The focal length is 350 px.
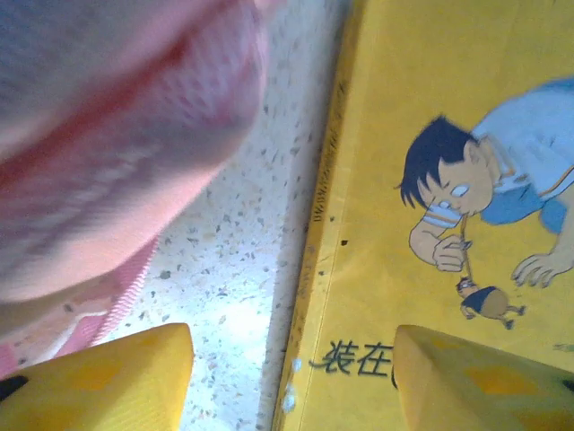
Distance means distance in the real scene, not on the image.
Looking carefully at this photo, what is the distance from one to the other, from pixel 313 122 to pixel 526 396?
4.67 inches

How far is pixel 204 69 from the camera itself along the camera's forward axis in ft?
0.208

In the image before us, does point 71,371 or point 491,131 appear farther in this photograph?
point 491,131

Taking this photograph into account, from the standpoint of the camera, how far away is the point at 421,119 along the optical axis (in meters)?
0.141

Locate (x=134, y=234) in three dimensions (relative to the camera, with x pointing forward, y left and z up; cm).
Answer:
(6.7, 2.9, -0.4)

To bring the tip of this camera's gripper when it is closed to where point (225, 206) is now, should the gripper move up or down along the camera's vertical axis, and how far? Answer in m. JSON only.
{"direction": "up", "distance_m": 0.037}

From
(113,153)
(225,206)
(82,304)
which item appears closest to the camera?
(113,153)

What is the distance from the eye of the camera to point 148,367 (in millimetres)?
68

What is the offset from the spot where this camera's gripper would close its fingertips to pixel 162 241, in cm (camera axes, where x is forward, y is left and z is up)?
(2.9, 4.5, 2.5)

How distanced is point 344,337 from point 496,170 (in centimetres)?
9.6

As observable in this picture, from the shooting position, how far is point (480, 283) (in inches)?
5.95

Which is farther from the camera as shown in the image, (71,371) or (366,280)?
(366,280)

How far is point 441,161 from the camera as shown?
0.144 metres

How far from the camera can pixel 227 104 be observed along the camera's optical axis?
6.7cm

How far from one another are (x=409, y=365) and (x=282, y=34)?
0.123 metres

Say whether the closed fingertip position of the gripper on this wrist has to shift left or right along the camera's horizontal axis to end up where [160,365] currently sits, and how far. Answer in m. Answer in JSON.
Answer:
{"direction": "left", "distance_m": 0.028}

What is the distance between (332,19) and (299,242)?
3.81 inches

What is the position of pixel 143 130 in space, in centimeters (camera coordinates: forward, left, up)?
(6.0, 2.5, 1.5)

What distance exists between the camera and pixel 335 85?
15.0cm

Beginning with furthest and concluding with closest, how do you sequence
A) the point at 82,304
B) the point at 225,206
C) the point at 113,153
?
the point at 225,206
the point at 82,304
the point at 113,153

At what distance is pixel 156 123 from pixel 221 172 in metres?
0.069

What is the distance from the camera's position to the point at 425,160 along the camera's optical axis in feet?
0.470

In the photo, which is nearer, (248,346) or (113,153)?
(113,153)

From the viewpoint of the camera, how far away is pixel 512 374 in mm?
67

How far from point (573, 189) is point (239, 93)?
0.157 m

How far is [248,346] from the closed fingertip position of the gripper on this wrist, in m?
0.061

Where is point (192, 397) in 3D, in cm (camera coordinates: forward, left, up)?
(13.7, 3.7, -7.2)
